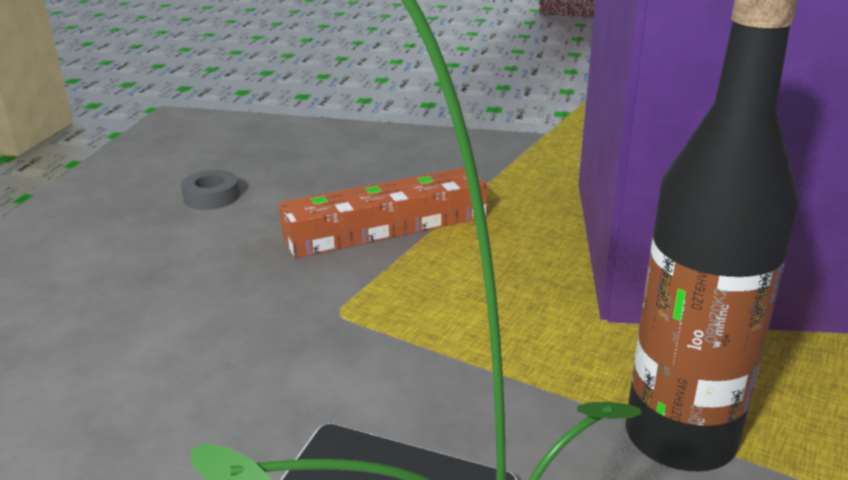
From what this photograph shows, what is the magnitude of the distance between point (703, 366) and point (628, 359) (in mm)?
145

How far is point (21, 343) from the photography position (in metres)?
0.658

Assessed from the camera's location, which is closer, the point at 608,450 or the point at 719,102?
the point at 719,102

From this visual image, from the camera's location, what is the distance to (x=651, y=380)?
0.516m

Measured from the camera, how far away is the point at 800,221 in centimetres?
61.4

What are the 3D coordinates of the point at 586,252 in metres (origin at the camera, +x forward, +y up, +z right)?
(0.775, -0.012, 0.155)

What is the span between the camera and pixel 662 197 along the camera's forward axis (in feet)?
1.548

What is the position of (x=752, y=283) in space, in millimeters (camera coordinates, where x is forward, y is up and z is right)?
(458, -25, 186)

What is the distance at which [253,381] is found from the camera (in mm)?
614

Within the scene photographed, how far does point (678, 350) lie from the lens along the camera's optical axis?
19.32 inches

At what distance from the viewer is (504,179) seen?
0.917m

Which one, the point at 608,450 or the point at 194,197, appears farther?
the point at 194,197

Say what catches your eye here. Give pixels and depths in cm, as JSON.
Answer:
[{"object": "bottle", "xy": [717, 257], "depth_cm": 45.2}]

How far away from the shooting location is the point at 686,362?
1.612 ft

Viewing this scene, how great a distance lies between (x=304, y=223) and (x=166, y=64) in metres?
2.921

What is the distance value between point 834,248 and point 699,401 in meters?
0.211

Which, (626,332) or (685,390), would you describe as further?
(626,332)

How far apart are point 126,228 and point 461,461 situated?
1.539 feet
